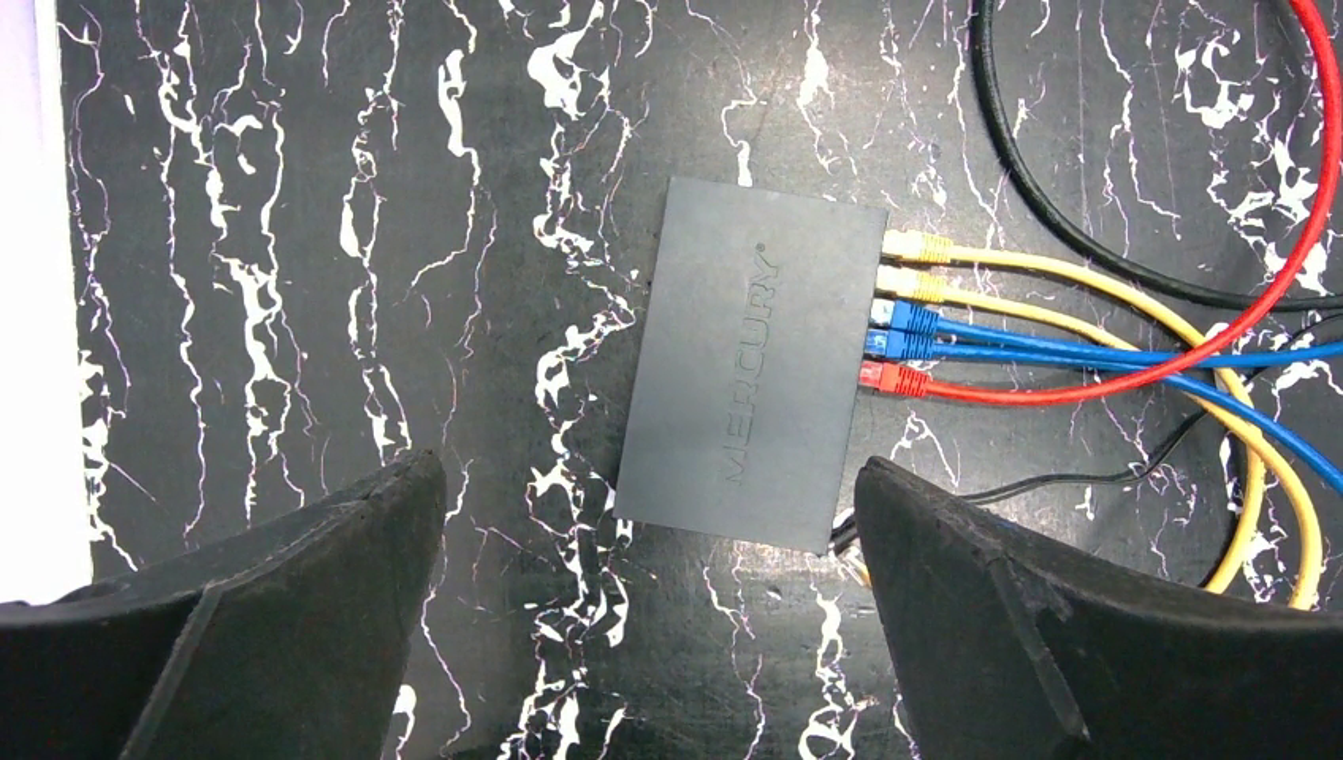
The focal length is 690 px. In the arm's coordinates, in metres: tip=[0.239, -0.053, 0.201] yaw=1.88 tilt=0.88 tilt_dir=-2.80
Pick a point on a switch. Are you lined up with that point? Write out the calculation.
Switch: pixel (697, 396)
Spot straight below the gripper: (667, 427)
Error right in the image ≈ 0.014 m
Error up in the image ≈ 0.013 m
Image right, in the arm's axes = (cos(yaw), sin(yaw)) = (cos(1.88), sin(1.88)) = (-0.304, 0.953)
Image up, in the arm's axes = (-sin(yaw), cos(yaw)) = (-0.953, -0.304)
Move = error right × image right + error up × image up = 0.014 × (-0.304, 0.953) + 0.013 × (-0.953, -0.304) = (-0.017, 0.009) m
New position = tip + move = (0.239, -0.053) + (-0.017, 0.009) = (0.222, -0.044) m
Length of the move = √((-0.017)² + 0.009²) = 0.019 m
Lined up (within 0.02 m)? 0.019 < 0.02, so yes
